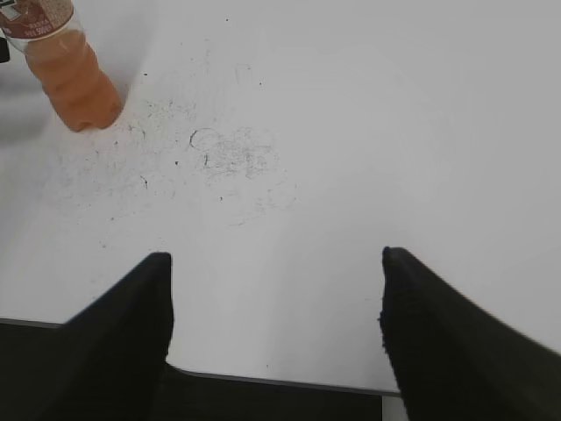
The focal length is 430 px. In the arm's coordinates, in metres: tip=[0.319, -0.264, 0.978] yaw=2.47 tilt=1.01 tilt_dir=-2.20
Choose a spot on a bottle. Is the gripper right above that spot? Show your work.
Bottle: at (70, 74)
Going straight down, the gripper lands at: (294, 401)
Offset right in the image ≈ -0.184 m
Offset up in the image ≈ 0.251 m
Image right, in the arm's axes = (cos(yaw), sin(yaw)) = (cos(2.47), sin(2.47)) = (-0.783, 0.622)
Image up, in the arm's axes = (-sin(yaw), cos(yaw)) = (-0.622, -0.783)
Move = offset right * image right + offset up * image up = -0.184 * (-0.783, 0.622) + 0.251 * (-0.622, -0.783) = (-0.012, -0.311) m
Goal = tip + move = (0.319, -0.264) + (-0.012, -0.311) = (0.307, -0.575) m
Length of the move = sqrt((-0.012)^2 + (-0.311)^2) = 0.311 m
Lined up (within 0.02 m)? 0.311 >= 0.02, so no
